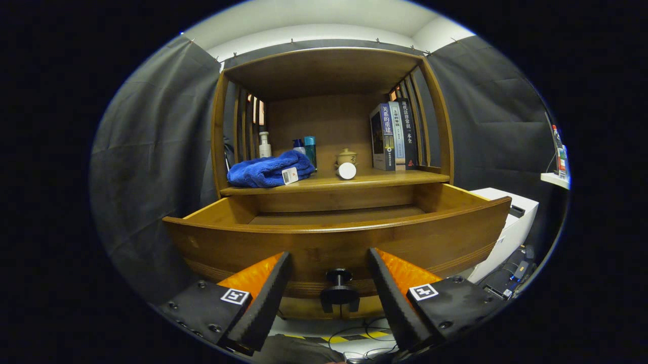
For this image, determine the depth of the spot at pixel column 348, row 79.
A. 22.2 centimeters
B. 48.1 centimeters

B

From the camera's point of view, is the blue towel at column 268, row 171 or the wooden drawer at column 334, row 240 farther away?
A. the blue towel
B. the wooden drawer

A

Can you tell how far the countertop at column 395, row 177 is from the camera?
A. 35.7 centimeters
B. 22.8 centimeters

A

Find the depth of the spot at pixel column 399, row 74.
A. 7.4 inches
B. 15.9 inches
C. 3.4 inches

B

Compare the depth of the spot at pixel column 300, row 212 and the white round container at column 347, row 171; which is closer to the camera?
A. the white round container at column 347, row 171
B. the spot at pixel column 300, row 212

A

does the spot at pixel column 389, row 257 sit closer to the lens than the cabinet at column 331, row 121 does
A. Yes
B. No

A

